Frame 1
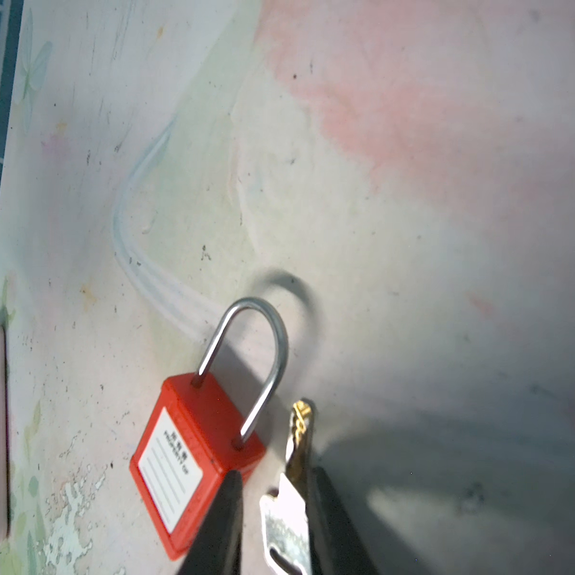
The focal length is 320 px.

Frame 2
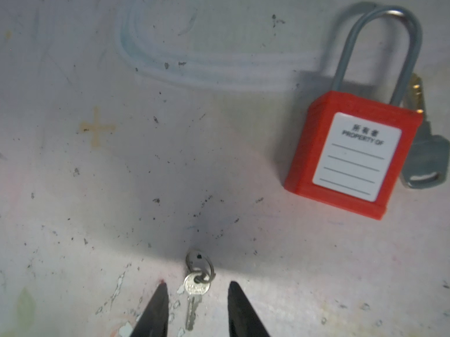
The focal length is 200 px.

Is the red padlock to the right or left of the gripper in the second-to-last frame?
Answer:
left
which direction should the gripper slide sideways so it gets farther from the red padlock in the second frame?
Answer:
left
